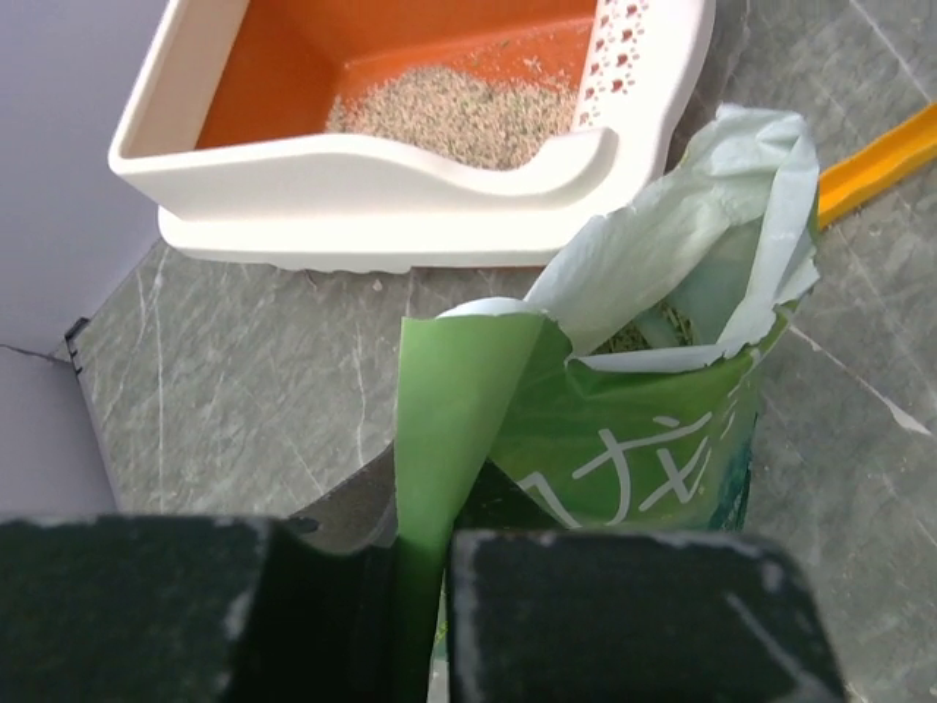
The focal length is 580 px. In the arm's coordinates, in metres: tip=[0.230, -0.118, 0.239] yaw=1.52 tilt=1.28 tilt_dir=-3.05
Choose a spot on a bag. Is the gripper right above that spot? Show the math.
Bag: at (636, 438)
Where the gripper would land: (617, 510)
Error right in the image ≈ 0.044 m
Error up in the image ≈ -0.003 m
Image right, in the arm's axes = (cos(yaw), sin(yaw)) = (cos(1.52), sin(1.52)) = (0.051, 0.999)
Image up, in the arm's axes = (-sin(yaw), cos(yaw)) = (-0.999, 0.051)
Move = error right × image right + error up × image up = 0.044 × (0.051, 0.999) + (-0.003) × (-0.999, 0.051) = (0.005, 0.044) m
New position = tip + move = (0.230, -0.118) + (0.005, 0.044) = (0.235, -0.074) m
Distance to move = √(0.005² + 0.044²) = 0.044 m
Lined up (within 0.02 m)? 0.044 ≥ 0.02, so no
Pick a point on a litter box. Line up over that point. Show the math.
Litter box: at (232, 213)
Where the gripper would land: (617, 510)
Error right in the image ≈ -0.217 m
Error up in the image ≈ 0.189 m
Image right, in the arm's axes = (cos(yaw), sin(yaw)) = (cos(1.52), sin(1.52)) = (0.051, 0.999)
Image up, in the arm's axes = (-sin(yaw), cos(yaw)) = (-0.999, 0.051)
Move = error right × image right + error up × image up = -0.217 × (0.051, 0.999) + 0.189 × (-0.999, 0.051) = (-0.200, -0.207) m
New position = tip + move = (0.230, -0.118) + (-0.200, -0.207) = (0.030, -0.325) m
Distance to move = √((-0.200)² + (-0.207)²) = 0.288 m
Lined up before moving (within 0.02 m)? 0.288 ≥ 0.02, so no
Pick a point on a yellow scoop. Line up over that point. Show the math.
Yellow scoop: at (902, 150)
Where the gripper would land: (617, 510)
Error right in the image ≈ 0.176 m
Error up in the image ≈ 0.183 m
Image right, in the arm's axes = (cos(yaw), sin(yaw)) = (cos(1.52), sin(1.52)) = (0.051, 0.999)
Image up, in the arm's axes = (-sin(yaw), cos(yaw)) = (-0.999, 0.051)
Move = error right × image right + error up × image up = 0.176 × (0.051, 0.999) + 0.183 × (-0.999, 0.051) = (-0.174, 0.185) m
New position = tip + move = (0.230, -0.118) + (-0.174, 0.185) = (0.056, 0.067) m
Distance to move = √((-0.174)² + 0.185²) = 0.254 m
Lined up before moving (within 0.02 m)? 0.254 ≥ 0.02, so no
